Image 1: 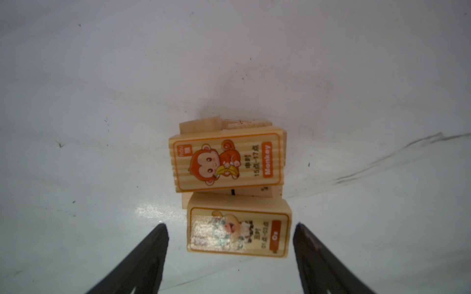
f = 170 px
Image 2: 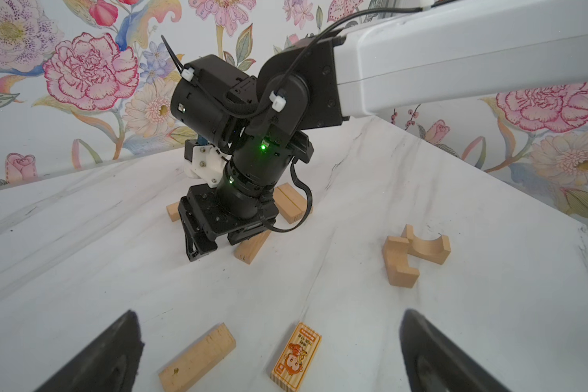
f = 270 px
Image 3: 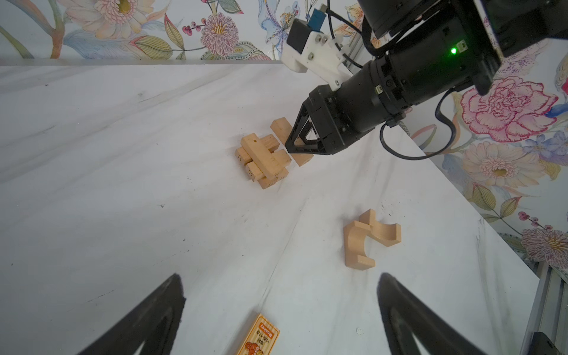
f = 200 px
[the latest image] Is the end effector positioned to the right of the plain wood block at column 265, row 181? Yep
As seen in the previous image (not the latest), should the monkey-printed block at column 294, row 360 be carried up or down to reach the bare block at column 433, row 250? Up
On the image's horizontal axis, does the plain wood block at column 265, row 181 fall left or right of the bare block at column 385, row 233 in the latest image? Left
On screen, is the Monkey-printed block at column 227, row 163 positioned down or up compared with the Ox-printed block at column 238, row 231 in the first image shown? Up
